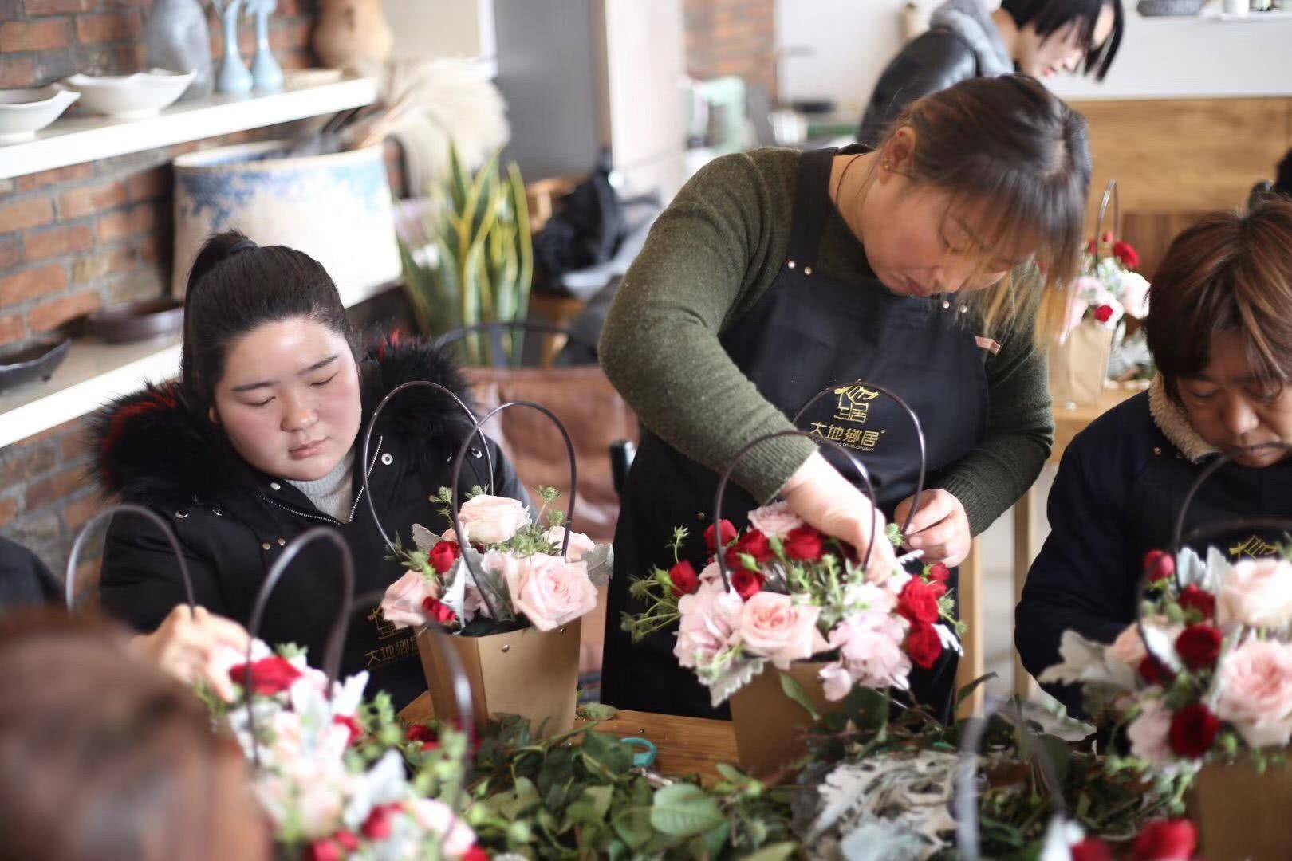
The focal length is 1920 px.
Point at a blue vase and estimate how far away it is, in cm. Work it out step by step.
Position in the image: (265, 57)
Opposite edges: (261, 8), (268, 92)
Apparent size = √((268 − 261)² + (92 − 8)²) = 84 px
Physical size ≈ 19.8 cm
Depth = focal length × physical size / apparent size = 1920 × 19.8 / 84 = 452.6 cm
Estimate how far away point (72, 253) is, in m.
4.166
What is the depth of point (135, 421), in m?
2.818
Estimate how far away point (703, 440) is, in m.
2.418
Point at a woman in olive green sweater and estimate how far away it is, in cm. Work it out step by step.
Position in the image: (843, 318)
Opposite edges: (604, 700), (1060, 101)
Apparent size = √((1060 − 604)² + (700 − 101)²) = 753 px
Physical size ≈ 102.1 cm
Depth = focal length × physical size / apparent size = 1920 × 102.1 / 753 = 260.3 cm
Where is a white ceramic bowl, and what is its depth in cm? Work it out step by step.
Position in the image: (131, 92)
Opposite edges: (64, 84), (187, 87)
Apparent size = √((187 − 64)² + (87 − 84)²) = 123 px
Physical size ≈ 24.9 cm
Depth = focal length × physical size / apparent size = 1920 × 24.9 / 123 = 388.7 cm
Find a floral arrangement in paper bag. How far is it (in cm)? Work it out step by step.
Position in the image: (793, 608)
Opposite edges: (631, 593), (956, 623)
Apparent size = √((956 − 631)² + (623 − 593)²) = 326 px
Physical size ≈ 38.7 cm
Depth = focal length × physical size / apparent size = 1920 × 38.7 / 326 = 227.9 cm
